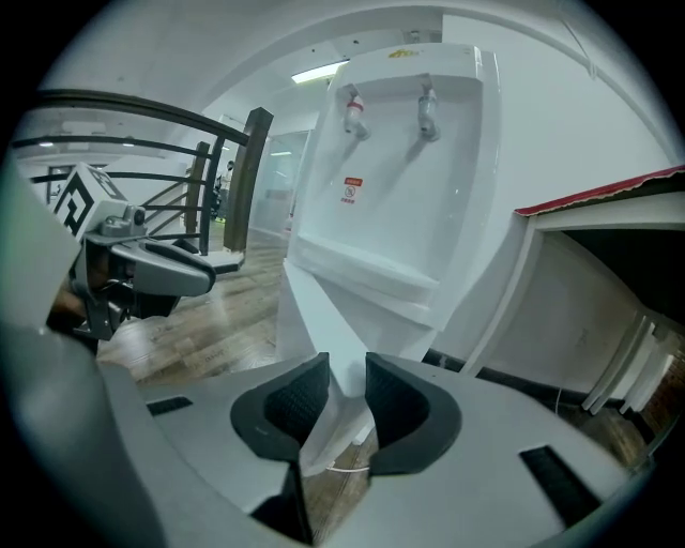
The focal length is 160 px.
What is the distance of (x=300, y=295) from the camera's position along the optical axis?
0.602 ft

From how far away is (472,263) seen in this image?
152 millimetres

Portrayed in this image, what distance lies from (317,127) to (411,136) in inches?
6.59

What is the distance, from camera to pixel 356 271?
223 mm

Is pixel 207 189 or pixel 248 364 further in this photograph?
pixel 207 189

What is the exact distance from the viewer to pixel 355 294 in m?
0.24

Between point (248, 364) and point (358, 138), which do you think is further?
point (248, 364)

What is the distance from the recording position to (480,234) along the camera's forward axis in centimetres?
14.4

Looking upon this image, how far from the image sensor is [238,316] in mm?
675

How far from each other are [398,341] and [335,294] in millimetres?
125

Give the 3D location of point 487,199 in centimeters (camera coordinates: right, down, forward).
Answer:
(15.4, -8.3, 13.3)

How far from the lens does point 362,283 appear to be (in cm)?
22.3

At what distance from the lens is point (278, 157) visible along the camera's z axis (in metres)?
3.00

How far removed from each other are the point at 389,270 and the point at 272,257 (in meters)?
1.75

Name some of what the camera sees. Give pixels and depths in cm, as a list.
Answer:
- dispenser (396, 183): 20.8 cm
- red label (350, 192): 24.8 cm

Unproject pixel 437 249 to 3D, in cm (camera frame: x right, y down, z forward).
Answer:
(11.7, -3.3, 18.9)

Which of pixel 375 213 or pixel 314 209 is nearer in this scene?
pixel 375 213

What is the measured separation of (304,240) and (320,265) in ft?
0.18
